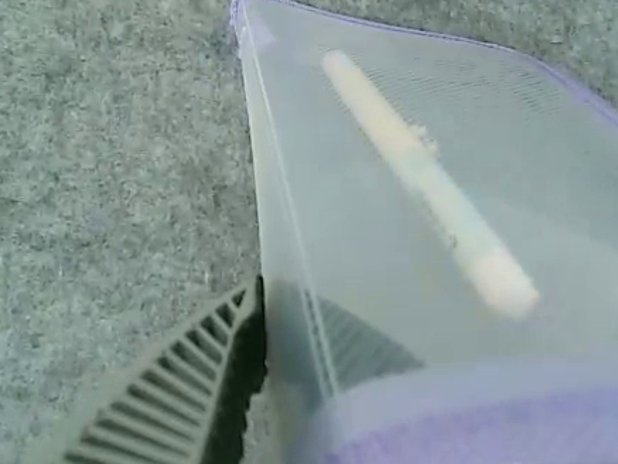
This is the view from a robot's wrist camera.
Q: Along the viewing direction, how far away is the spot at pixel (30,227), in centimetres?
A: approx. 23.4 centimetres
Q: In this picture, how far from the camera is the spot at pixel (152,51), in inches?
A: approx. 9.6 inches
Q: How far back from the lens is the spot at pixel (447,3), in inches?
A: approx. 10.6 inches
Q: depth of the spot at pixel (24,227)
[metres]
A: approx. 0.234 metres
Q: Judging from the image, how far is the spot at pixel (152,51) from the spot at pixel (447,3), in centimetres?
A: approx. 12.6 centimetres
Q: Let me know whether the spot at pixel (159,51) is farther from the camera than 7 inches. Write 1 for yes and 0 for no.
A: 1
